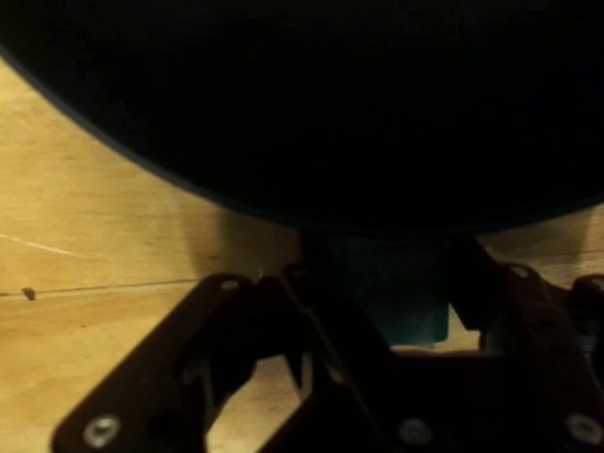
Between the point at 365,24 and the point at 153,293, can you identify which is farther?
the point at 153,293

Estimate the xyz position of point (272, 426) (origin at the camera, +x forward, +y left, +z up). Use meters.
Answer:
(0.225, 0.014, -0.098)

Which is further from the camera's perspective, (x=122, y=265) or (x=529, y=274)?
(x=122, y=265)

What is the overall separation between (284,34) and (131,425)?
0.342 feet

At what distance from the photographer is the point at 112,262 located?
0.181 meters

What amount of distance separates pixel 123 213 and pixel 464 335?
0.142 m

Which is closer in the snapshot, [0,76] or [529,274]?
[529,274]

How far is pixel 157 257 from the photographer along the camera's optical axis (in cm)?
18.0

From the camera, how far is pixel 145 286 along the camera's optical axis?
18.6 centimetres

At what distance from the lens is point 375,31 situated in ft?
0.433

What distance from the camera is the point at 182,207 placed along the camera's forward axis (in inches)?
6.68

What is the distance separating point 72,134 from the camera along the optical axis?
0.158 m

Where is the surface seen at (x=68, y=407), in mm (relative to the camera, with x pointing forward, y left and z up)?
(221, 112, -87)

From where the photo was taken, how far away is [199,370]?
0.309 ft

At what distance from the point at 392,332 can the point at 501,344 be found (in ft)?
0.150

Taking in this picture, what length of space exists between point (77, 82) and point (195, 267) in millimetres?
103

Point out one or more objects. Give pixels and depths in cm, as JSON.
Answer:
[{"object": "small dark-green cubic block", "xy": [414, 289], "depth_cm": 14.4}]

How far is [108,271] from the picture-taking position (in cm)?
18.4
